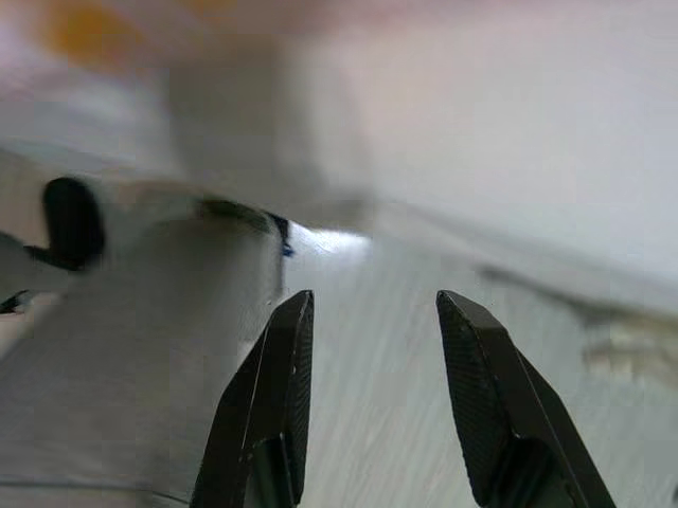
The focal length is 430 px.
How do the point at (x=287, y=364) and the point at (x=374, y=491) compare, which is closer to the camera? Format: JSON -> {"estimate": "point at (x=287, y=364)"}
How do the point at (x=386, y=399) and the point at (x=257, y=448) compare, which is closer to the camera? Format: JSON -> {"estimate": "point at (x=257, y=448)"}
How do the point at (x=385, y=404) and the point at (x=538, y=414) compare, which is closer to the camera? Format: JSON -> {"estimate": "point at (x=538, y=414)"}
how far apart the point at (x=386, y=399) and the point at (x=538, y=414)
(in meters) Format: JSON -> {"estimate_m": 0.659}
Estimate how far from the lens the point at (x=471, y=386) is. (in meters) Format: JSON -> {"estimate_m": 0.083}
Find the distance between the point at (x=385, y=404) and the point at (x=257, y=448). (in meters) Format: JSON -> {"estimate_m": 0.670}
